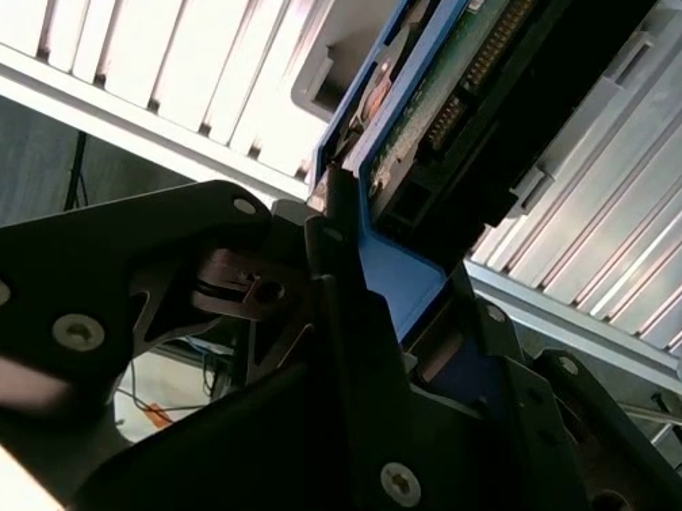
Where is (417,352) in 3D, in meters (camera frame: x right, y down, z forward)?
(0.019, 0.024, 0.133)

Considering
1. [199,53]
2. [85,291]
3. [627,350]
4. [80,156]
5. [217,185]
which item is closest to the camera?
[85,291]

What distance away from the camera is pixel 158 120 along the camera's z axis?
0.399m

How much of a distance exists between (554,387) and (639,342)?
46.5 cm

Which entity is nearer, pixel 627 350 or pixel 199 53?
pixel 199 53

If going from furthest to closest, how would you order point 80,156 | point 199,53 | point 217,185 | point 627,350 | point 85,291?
point 80,156 → point 627,350 → point 199,53 → point 217,185 → point 85,291

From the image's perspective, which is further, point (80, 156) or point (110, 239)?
point (80, 156)

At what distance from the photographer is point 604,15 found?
107mm

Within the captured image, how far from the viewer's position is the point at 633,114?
40.1 cm

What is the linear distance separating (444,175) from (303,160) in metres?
0.301

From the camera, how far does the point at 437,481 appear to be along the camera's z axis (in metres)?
0.069

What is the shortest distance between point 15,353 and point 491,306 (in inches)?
3.97

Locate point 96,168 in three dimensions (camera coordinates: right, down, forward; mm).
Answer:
(-573, -204, 1260)

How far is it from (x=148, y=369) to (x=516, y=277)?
1172 mm

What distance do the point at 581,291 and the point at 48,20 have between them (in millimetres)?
474

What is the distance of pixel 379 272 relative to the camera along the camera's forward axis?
0.431 feet

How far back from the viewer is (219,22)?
1.202 feet

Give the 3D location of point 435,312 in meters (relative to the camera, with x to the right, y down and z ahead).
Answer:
(0.024, 0.015, 0.135)

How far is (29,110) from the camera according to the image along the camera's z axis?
1204 millimetres

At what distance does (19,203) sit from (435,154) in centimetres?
144.7

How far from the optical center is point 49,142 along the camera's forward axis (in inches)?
48.88

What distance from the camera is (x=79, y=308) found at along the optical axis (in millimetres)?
72

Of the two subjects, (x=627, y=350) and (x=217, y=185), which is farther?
(x=627, y=350)
